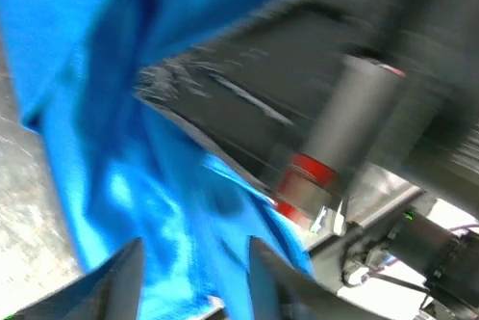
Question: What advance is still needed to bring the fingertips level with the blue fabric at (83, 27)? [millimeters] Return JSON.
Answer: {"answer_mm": 61}

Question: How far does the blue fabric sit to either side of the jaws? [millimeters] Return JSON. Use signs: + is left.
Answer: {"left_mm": 42}

